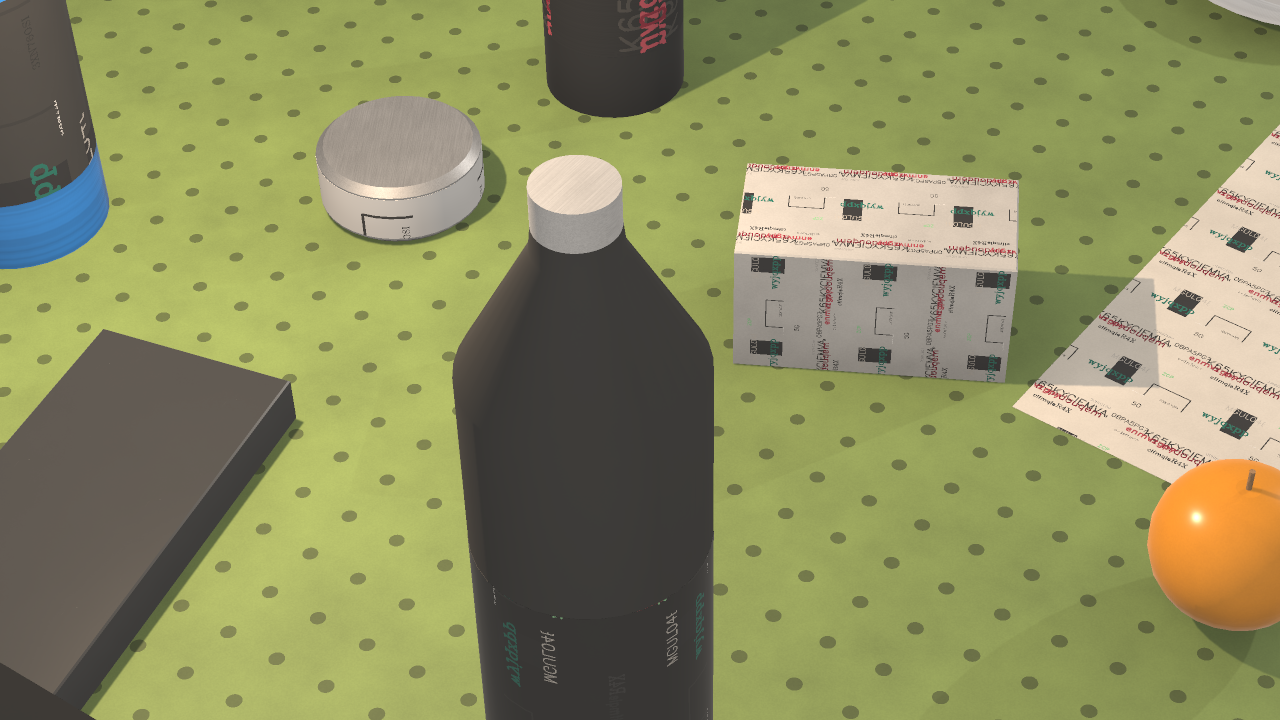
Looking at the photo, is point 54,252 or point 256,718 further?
point 54,252

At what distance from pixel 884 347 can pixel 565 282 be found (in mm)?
394

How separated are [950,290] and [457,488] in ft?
0.80

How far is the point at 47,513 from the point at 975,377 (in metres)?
0.43

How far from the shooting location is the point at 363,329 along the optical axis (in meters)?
1.16

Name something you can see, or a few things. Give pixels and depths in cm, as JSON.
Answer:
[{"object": "can", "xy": [400, 168], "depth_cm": 119.6}]

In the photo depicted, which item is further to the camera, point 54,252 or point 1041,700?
point 54,252

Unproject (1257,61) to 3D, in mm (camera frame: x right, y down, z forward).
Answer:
(341, -165, 1309)

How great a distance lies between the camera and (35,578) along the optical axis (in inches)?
39.75

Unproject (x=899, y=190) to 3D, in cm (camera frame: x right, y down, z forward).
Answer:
(12.3, -8.0, 111.9)

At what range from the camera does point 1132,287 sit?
1.17m

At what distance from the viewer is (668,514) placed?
79.5 centimetres

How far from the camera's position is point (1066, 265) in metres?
1.19

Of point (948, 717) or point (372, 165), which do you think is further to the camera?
point (372, 165)

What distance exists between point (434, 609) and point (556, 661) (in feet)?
0.66

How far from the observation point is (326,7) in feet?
4.48

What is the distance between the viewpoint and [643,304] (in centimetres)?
76.1

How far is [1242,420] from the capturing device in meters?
1.10
